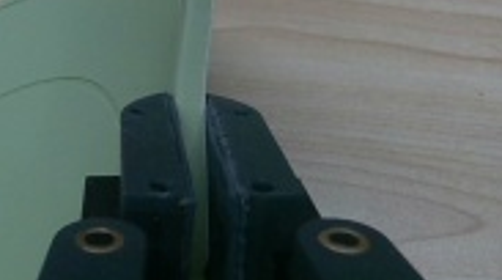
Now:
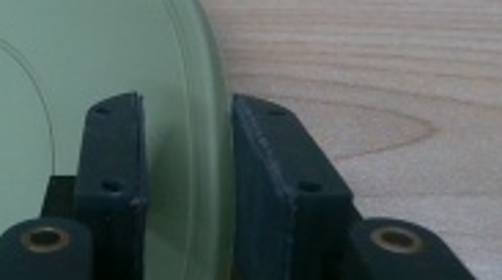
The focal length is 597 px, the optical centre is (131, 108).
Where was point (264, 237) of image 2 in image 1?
on the gripper
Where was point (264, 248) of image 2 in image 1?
on the gripper
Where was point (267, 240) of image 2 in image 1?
on the gripper
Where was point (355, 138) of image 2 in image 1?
[417, 225]
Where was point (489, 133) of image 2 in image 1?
out of view
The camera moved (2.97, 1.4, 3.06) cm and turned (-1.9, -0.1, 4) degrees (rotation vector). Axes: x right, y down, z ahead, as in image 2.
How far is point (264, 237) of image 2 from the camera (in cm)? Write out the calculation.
In image 1: it moves with the camera, so can't triangulate
Estimated depth ≈ 8.2 cm
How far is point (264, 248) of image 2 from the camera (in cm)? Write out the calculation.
In image 1: it moves with the camera, so can't triangulate
Estimated depth ≈ 8.2 cm
